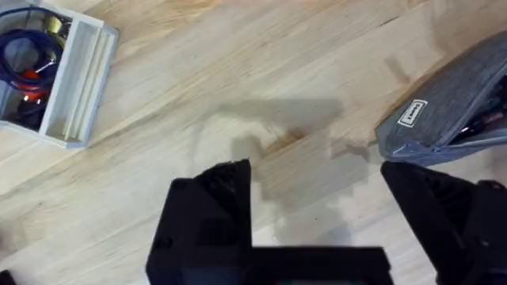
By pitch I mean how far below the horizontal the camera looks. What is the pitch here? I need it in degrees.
86

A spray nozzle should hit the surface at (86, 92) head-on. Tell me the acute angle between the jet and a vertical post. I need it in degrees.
22

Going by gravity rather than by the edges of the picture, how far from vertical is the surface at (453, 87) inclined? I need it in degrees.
22

